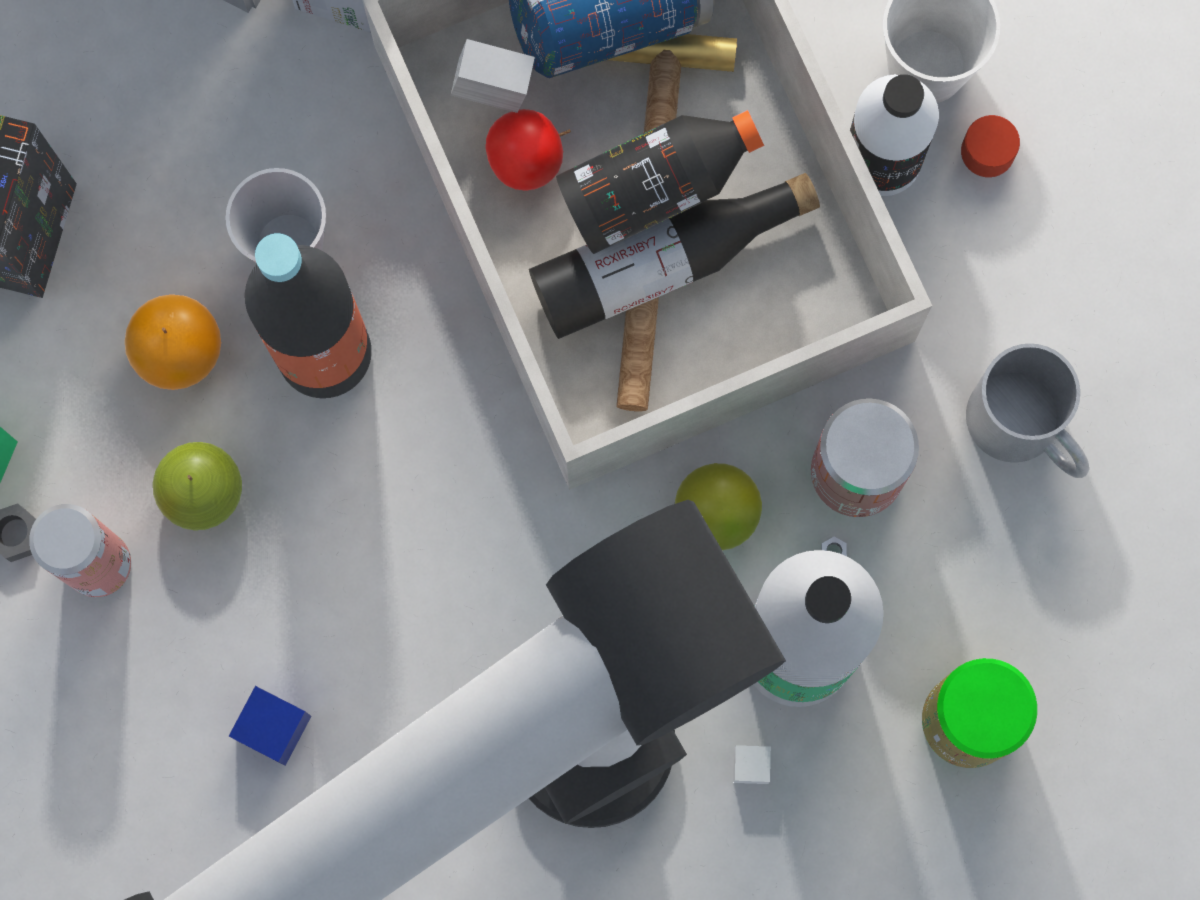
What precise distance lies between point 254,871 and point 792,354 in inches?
25.05

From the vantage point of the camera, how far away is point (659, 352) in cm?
212.7

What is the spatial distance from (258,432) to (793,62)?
1.681 ft

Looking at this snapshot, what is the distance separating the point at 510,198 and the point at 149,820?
0.568 m

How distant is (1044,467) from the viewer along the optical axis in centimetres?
211.0

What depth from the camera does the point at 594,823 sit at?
202.8cm

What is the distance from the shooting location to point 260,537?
82.83 inches

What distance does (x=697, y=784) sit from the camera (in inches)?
81.33

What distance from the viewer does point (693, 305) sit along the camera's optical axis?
7.000ft

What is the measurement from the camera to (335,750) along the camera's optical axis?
2.073 metres

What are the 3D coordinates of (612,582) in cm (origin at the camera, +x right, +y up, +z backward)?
(0.7, -7.4, -149.5)

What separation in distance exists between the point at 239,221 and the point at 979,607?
0.653 metres

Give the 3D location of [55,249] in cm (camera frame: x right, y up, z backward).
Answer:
(-43.7, 16.1, -214.3)

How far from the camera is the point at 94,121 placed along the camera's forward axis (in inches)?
85.37

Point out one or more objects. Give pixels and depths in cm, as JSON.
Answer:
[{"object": "block", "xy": [752, 764], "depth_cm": 204.2}, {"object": "bottle", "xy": [654, 176], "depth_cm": 202.5}]
